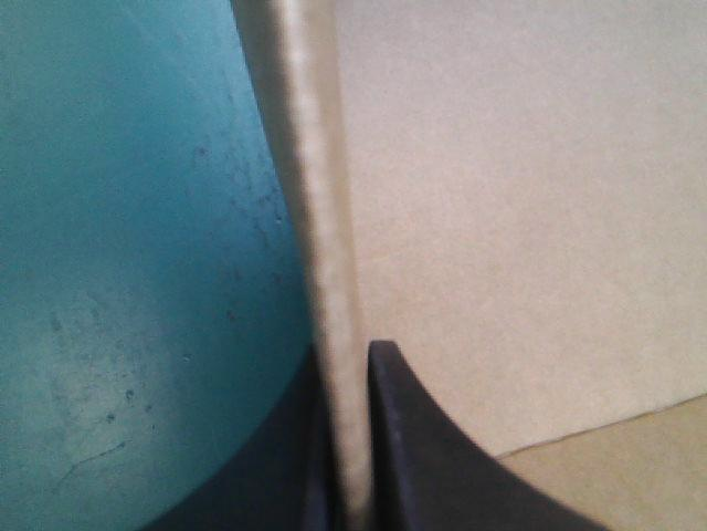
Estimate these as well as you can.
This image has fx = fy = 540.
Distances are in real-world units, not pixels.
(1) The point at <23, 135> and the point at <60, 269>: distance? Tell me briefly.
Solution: Close to 6.3 cm.
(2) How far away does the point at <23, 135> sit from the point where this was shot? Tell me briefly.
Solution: Looks like 24.9 cm.
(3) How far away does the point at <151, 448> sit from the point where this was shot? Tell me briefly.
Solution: Maybe 25.1 cm.
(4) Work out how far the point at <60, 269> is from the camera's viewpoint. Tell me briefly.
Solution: Close to 24.9 cm.
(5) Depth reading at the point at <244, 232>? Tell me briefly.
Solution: It's 25.2 cm away.
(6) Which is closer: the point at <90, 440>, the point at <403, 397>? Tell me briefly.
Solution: The point at <403, 397> is in front.
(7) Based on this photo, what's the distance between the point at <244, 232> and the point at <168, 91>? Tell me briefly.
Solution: Roughly 7.3 cm in a straight line.
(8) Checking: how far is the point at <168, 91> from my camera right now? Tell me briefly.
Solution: 25.0 cm.
